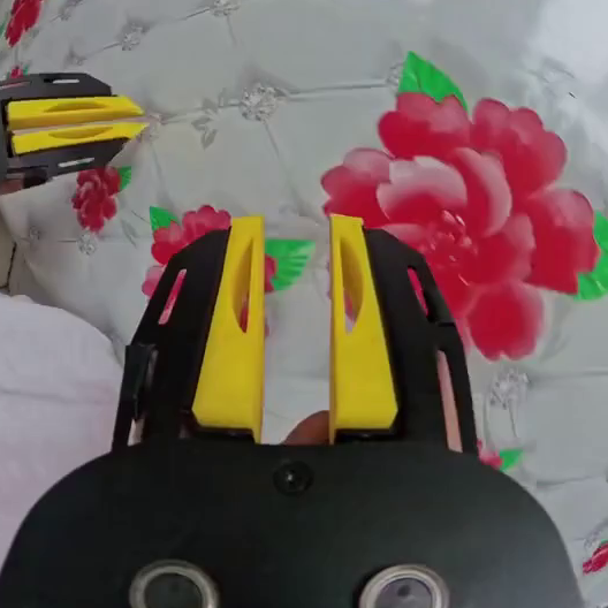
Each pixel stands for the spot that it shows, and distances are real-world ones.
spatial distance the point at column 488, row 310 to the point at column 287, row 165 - 18.0 cm
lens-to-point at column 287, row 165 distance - 22.2 cm
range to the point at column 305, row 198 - 22.2 cm
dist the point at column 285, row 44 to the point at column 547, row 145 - 22.2 cm
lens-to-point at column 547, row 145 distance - 17.7 cm
